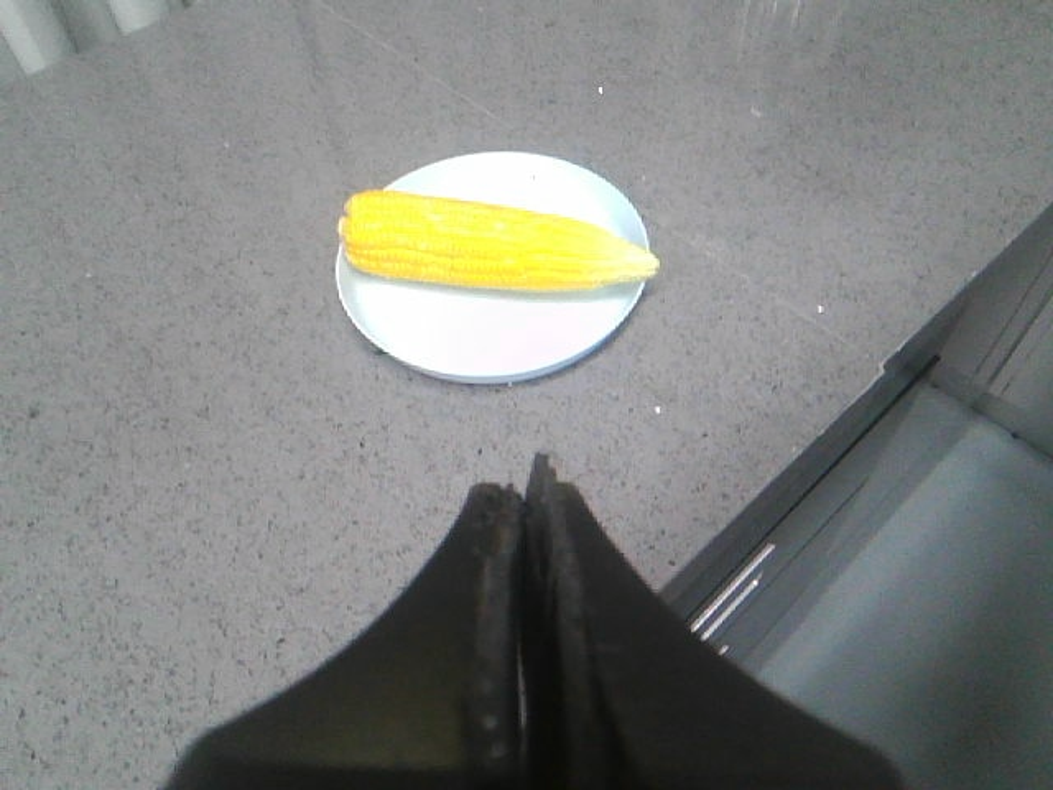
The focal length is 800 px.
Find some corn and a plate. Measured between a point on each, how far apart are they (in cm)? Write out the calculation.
Corn: pixel (400, 234), depth: about 44.7 cm
Plate: pixel (469, 336), depth: about 45.3 cm
Difference in the image plane: about 6.8 cm
Depth difference = 45.3 - 44.7 = 0.6 cm
Distance = sqrt(difference in the image plane^2 + depth difference^2) = sqrt(6.8^2 + 0.6^2) = 6.8 cm
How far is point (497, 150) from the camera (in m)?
0.564
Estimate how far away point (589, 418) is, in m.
0.420
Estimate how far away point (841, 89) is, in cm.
58.6
